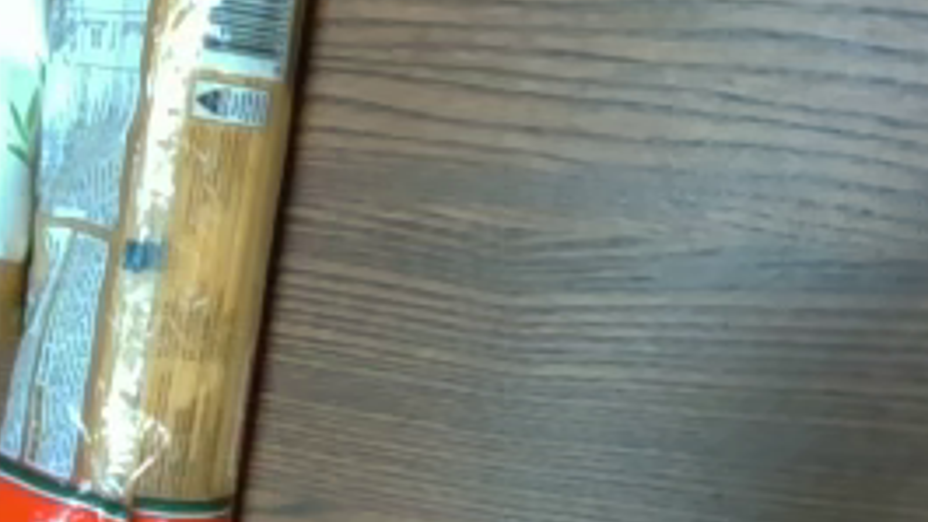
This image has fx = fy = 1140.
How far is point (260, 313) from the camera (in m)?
0.359
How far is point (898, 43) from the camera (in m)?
0.293
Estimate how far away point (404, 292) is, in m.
0.347
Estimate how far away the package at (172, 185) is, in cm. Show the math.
True size ≈ 7.4 cm
Edges: (42, 168), (278, 200)
Size in pixels = √((278 - 42)² + (200 - 168)²) = 238 px
Depth = focal length × true size / size in pixels = 1140 × 7.4 / 238 = 35.4 cm
